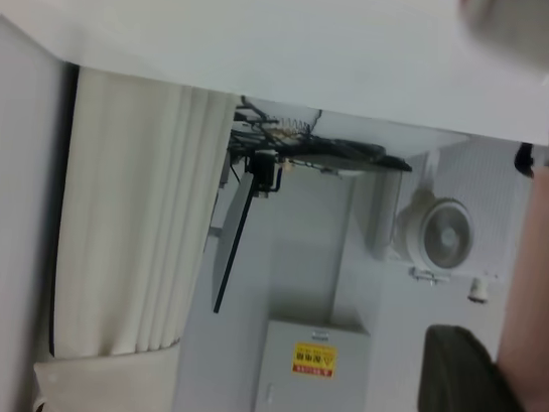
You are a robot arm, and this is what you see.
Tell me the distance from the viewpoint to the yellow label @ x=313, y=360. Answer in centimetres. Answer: It's about 245.6 centimetres away.
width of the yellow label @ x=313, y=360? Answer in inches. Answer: It's about 6.5 inches across.
